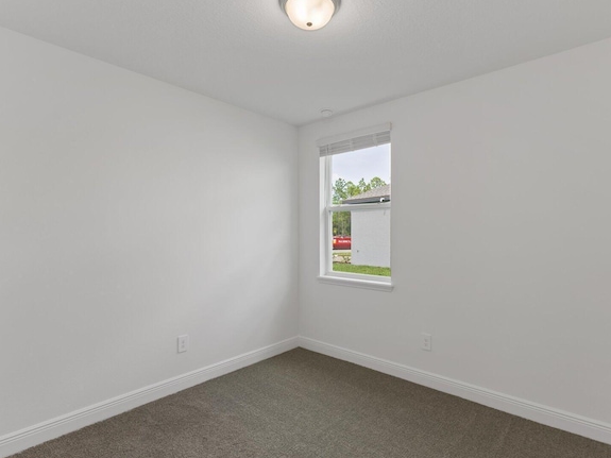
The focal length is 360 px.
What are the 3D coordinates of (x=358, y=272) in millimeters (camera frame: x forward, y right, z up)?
(3457, 522, -428)

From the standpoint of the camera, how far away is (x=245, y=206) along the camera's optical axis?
10.9ft

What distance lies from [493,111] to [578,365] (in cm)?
175

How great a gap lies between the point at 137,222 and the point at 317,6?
1834mm

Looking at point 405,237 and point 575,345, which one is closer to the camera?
point 575,345

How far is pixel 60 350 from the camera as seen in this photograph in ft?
7.24

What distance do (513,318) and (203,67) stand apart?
275 cm

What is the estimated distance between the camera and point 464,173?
104 inches

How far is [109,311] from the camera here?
2.43 m

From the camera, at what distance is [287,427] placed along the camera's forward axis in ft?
7.42

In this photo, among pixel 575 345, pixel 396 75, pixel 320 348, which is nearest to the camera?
pixel 575 345

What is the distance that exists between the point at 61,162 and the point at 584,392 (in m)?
3.52

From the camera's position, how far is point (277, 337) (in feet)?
11.8

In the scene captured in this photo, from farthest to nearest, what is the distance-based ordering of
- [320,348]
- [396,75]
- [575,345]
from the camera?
[320,348] > [396,75] > [575,345]

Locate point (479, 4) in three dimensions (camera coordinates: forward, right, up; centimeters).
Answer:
(177, 87, 112)

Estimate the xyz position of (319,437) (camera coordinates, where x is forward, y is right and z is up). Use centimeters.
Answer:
(215, 9, -127)

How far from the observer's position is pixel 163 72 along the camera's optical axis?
2.57 metres

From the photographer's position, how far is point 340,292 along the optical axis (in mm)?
3441

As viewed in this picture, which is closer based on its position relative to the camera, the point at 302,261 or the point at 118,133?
the point at 118,133

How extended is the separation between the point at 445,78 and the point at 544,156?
34.9 inches

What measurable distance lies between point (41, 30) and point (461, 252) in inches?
119

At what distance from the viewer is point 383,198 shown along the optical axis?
324 cm
